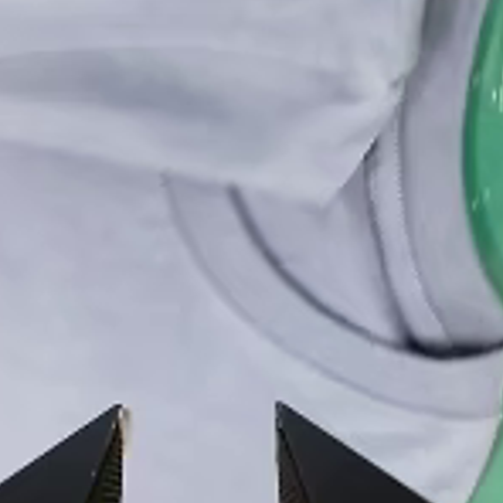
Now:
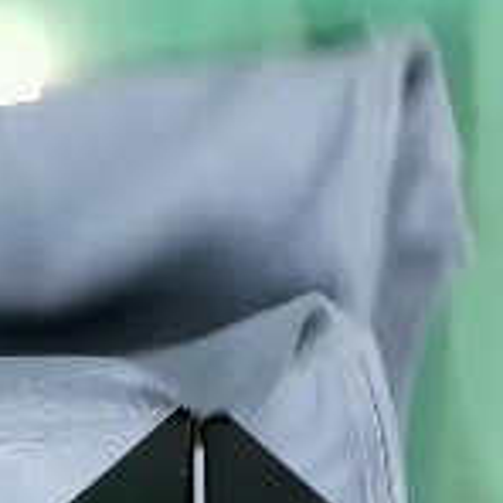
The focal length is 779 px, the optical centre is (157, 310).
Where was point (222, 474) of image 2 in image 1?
on the gripper
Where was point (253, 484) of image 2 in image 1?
on the gripper
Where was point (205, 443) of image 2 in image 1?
on the gripper
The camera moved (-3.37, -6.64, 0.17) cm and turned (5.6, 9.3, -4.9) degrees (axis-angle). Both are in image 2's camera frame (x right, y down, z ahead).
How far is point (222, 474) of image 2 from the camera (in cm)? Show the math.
Same point in image 1: it moves with the camera, so can't triangulate
Depth ~ 13.5 cm
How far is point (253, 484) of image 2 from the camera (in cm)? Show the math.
Same point in image 1: it moves with the camera, so can't triangulate
Depth ~ 12.6 cm
